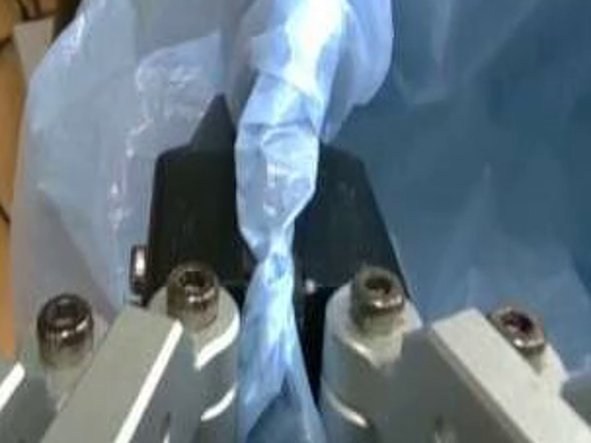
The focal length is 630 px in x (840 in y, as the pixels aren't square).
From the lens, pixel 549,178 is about 8.9 inches away.
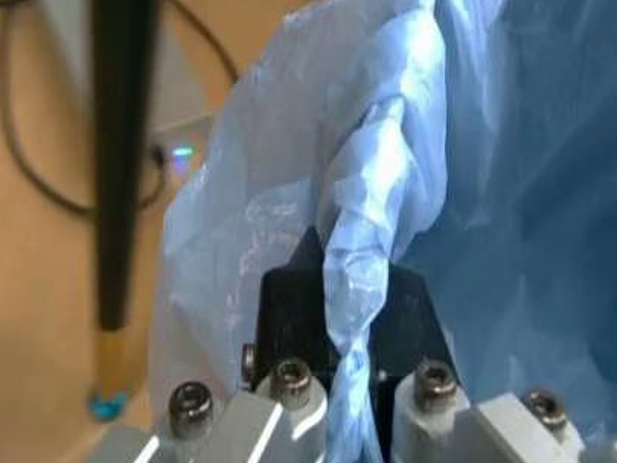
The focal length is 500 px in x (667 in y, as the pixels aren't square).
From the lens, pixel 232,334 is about 5.2 inches away.
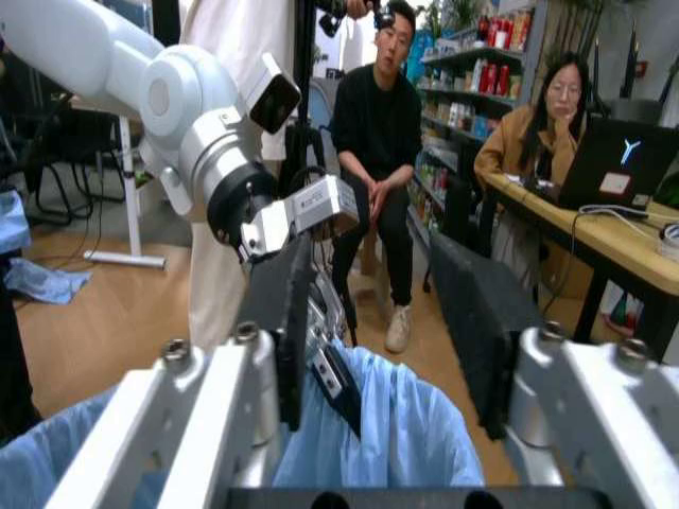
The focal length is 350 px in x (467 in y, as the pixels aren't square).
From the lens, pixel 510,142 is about 68.8 inches away.
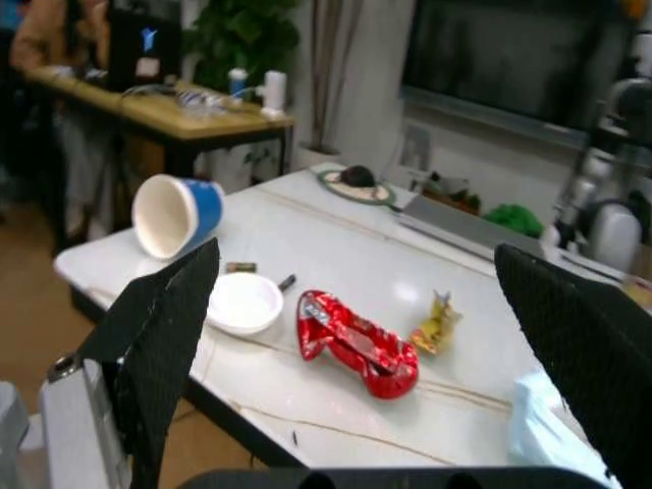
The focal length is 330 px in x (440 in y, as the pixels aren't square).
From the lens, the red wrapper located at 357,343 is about 12.6 inches away.
